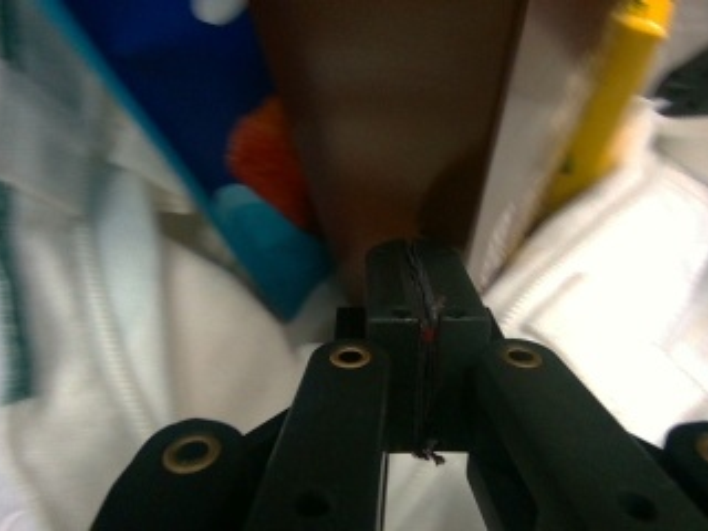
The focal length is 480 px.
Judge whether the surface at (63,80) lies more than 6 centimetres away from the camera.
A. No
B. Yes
B. Yes
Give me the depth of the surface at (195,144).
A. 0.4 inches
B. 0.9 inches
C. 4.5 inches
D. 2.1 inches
C. 4.5 inches
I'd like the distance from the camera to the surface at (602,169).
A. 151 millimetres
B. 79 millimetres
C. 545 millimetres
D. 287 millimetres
A. 151 millimetres
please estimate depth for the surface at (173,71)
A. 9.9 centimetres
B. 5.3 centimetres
A. 9.9 centimetres
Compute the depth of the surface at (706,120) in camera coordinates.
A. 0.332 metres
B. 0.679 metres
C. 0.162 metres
C. 0.162 metres
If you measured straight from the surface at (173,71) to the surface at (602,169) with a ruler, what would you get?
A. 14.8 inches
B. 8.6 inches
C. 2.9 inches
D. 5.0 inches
D. 5.0 inches
